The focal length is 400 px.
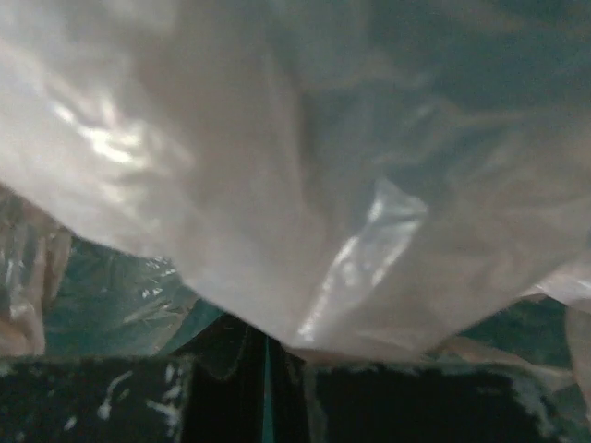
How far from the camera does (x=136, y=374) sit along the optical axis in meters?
0.032

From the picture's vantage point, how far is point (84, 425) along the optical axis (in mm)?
29

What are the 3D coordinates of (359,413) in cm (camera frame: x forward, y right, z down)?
(3.1, 0.5, 1.5)

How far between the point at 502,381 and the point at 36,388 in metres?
0.038

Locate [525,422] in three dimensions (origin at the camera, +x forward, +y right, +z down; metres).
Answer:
(0.031, 0.018, 0.015)

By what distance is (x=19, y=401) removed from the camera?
0.030 meters

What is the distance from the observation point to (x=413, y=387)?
32mm

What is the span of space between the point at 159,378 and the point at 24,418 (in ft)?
0.034

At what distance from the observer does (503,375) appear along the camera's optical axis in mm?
34

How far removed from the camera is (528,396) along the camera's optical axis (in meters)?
0.032

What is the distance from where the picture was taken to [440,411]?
1.23 inches

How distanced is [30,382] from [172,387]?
0.012 metres

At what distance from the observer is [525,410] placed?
3.2cm

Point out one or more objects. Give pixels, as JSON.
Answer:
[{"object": "bag film", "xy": [256, 166]}]
